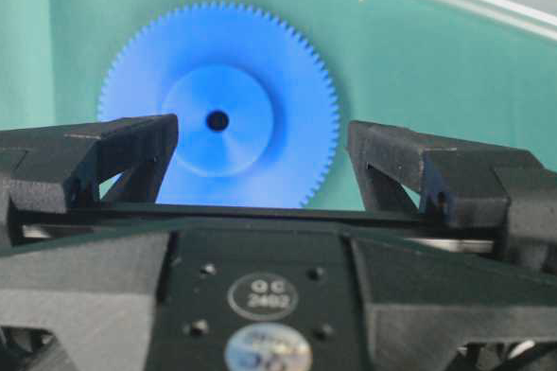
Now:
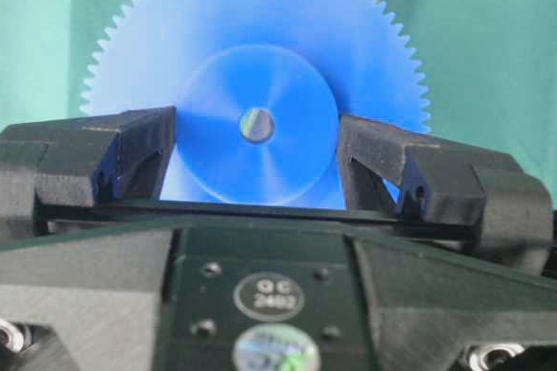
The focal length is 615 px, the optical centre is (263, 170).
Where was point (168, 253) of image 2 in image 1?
on the gripper
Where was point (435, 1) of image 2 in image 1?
out of view
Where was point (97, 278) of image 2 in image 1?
moved
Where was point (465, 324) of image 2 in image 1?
moved
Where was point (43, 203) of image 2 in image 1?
moved
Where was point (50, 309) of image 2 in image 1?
moved
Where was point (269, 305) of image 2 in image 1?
moved
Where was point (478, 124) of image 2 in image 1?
out of view
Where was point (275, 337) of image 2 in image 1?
moved
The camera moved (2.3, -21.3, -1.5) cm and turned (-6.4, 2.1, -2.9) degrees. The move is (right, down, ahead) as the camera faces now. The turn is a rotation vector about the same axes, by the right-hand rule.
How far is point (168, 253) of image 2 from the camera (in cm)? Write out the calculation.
In image 1: it moves with the camera, so can't triangulate
Depth by eye ≈ 9.6 cm
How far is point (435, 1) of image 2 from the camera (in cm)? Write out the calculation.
In image 1: out of view, so can't triangulate
Depth by eye ≈ 26.6 cm
